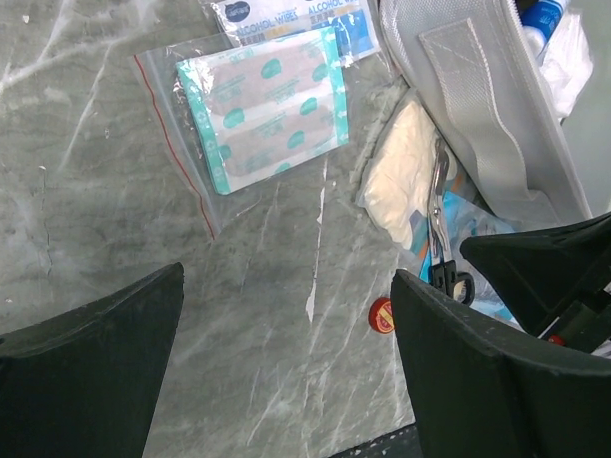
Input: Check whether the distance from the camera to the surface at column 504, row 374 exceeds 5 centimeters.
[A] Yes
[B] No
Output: [A] Yes
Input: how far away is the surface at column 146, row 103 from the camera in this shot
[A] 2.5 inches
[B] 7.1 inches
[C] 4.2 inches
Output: [B] 7.1 inches
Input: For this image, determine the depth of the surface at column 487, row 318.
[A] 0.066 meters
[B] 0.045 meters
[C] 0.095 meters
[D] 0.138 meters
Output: [C] 0.095 meters
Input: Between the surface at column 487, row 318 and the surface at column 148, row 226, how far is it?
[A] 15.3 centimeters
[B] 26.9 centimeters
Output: [A] 15.3 centimeters
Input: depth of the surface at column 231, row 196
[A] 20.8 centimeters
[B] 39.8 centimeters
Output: [A] 20.8 centimeters
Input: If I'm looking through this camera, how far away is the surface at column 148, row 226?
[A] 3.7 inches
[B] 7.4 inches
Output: [B] 7.4 inches
